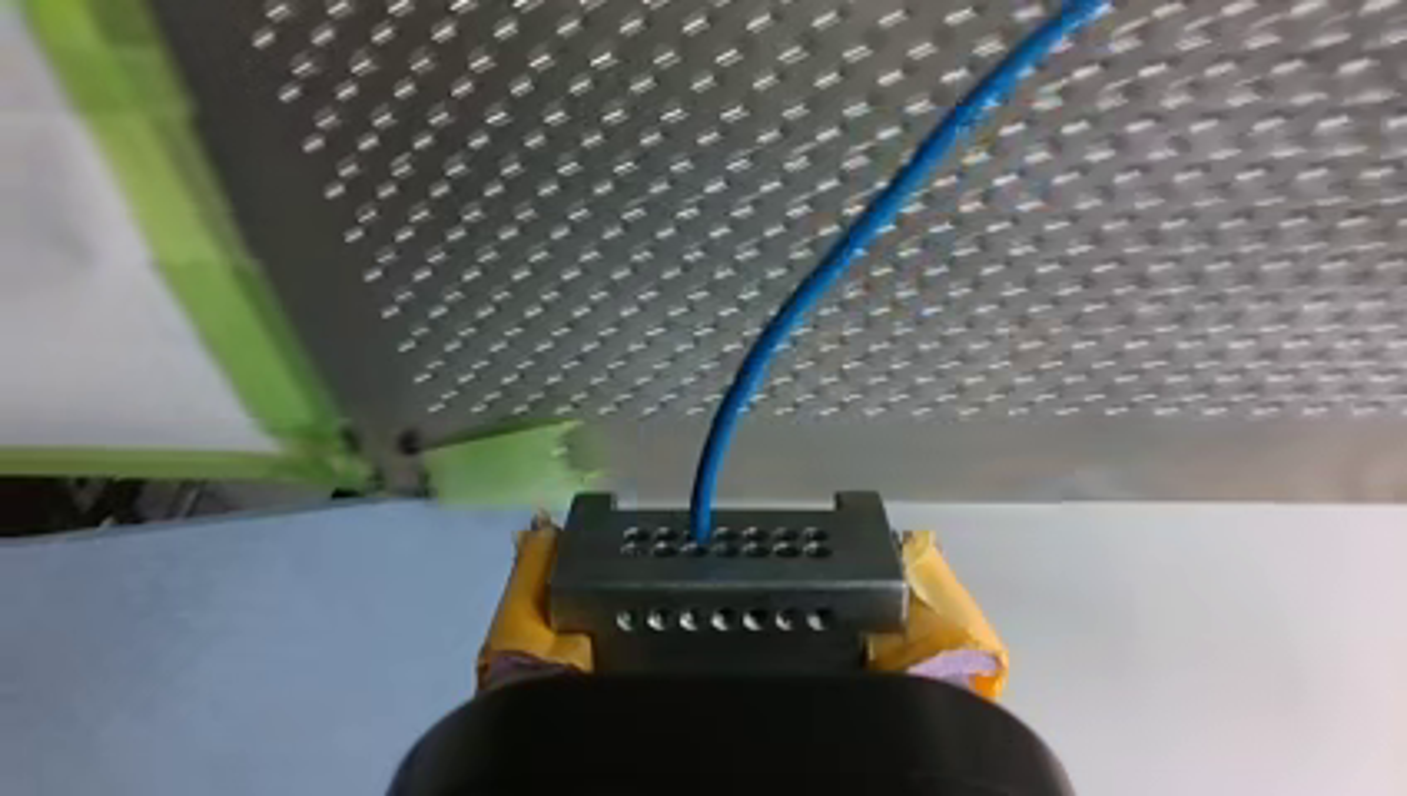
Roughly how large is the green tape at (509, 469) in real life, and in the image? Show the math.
Real size ~ 7.7 cm
Opposite edges: (429, 483), (580, 460)
Size in the image = sqrt((580 - 429)**2 + (483 - 460)**2) = 153 px
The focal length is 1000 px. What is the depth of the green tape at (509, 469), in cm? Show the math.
Depth = focal length * real size / size in the image = 1000 * 7.7 / 153 = 50.3 cm
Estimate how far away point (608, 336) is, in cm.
41.5
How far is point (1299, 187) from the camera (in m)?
0.339
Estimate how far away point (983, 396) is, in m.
0.427
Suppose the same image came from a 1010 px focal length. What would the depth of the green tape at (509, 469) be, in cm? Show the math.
Depth = focal length * real size / size in the image = 1010 * 7.7 / 153 = 50.8 cm
